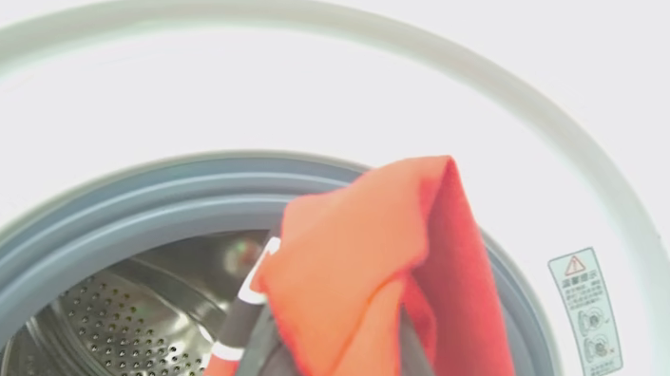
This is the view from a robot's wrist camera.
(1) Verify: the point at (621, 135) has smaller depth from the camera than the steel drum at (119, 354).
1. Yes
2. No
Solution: 1
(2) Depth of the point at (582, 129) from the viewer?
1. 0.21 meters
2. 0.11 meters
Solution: 1
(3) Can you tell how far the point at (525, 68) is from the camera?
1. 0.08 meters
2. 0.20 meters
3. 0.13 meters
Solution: 2
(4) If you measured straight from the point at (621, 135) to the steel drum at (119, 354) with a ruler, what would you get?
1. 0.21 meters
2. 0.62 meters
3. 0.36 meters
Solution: 2
